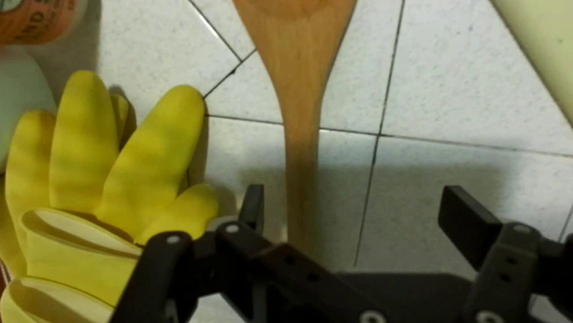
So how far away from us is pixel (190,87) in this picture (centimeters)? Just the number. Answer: 17.4
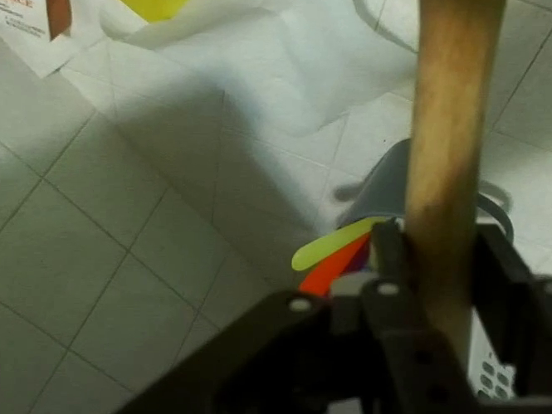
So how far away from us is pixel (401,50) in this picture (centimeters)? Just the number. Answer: 41.9
